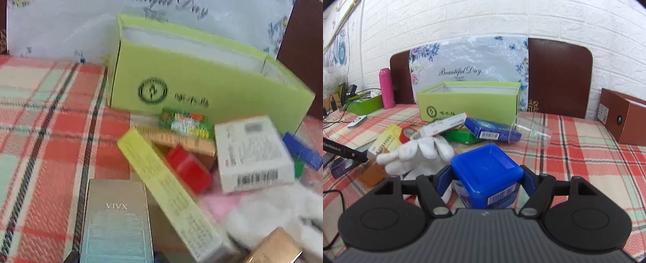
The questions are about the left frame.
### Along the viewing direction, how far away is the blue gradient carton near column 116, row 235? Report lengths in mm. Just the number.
133

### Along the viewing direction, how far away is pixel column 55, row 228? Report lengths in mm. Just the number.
193

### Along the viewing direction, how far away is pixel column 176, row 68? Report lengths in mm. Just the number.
328

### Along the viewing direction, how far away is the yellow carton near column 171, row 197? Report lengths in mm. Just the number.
185

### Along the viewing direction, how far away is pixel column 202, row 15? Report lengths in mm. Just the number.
458

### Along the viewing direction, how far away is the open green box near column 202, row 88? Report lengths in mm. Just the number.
348

